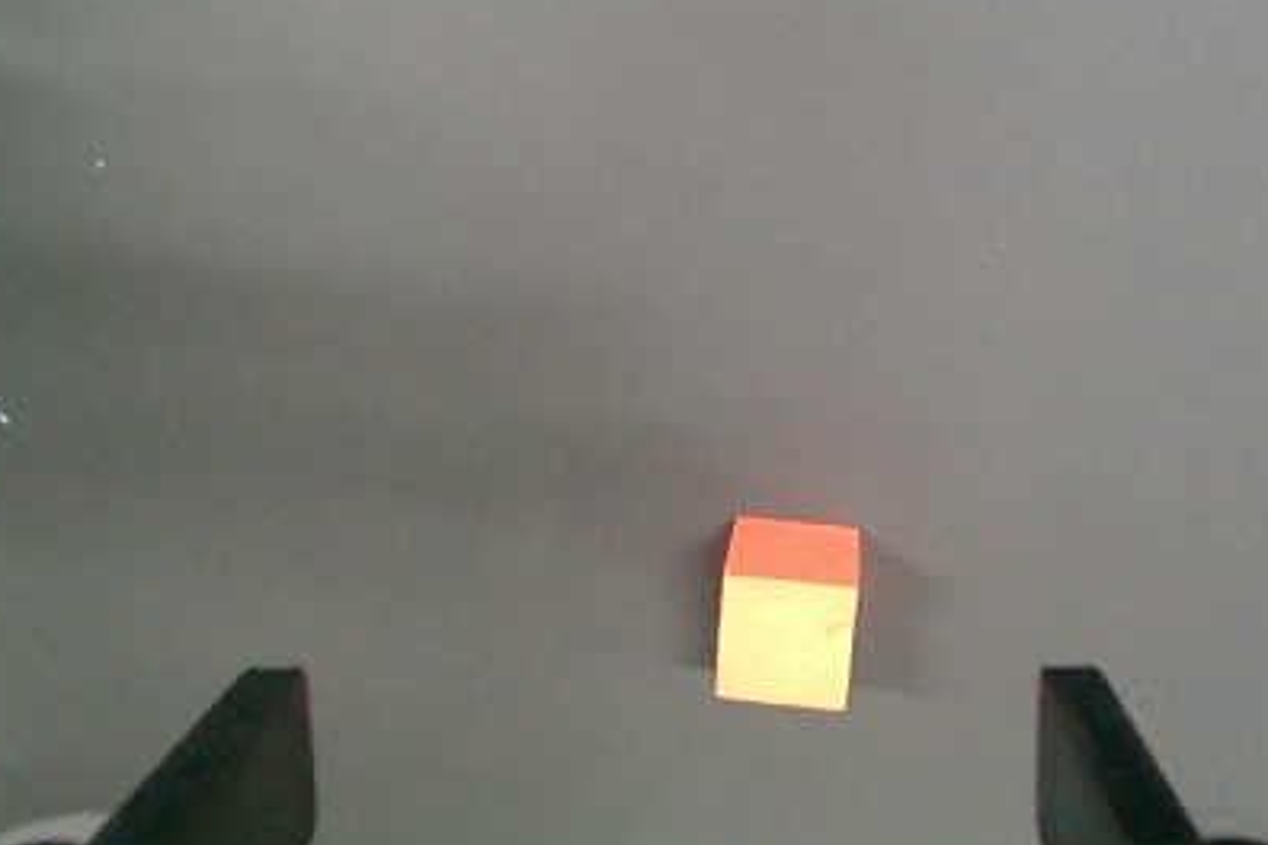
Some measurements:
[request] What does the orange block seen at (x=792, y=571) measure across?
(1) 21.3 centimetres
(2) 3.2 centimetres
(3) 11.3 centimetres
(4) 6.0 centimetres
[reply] (4)
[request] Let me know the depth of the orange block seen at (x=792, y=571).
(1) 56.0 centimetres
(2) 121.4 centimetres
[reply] (1)
